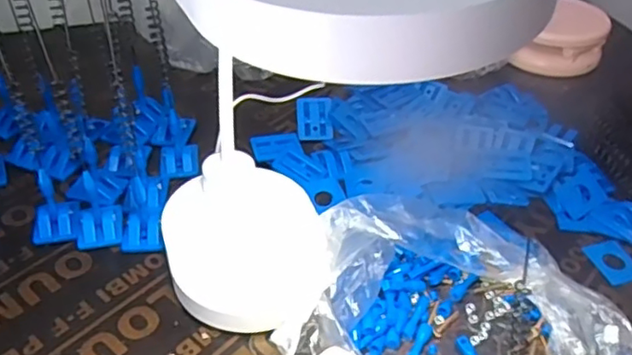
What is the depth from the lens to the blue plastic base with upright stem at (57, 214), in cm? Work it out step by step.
Edges: (42, 168), (36, 244)
Real span across the view ≈ 6.1 cm
Span in the image = sqrt((42 - 36)^2 + (244 - 168)^2) = 76 px
Focal length ≈ 620 px
Distance from the camera = focal length * real span / span in the image = 620 * 6.1 / 76 = 49.8 cm
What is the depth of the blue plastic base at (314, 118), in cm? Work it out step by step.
Edges: (314, 97), (314, 140)
Real span across the view ≈ 4.4 cm
Span in the image = 140 - 97 = 43 px
Distance from the camera = focal length * real span / span in the image = 620 * 4.4 / 43 = 63.4 cm
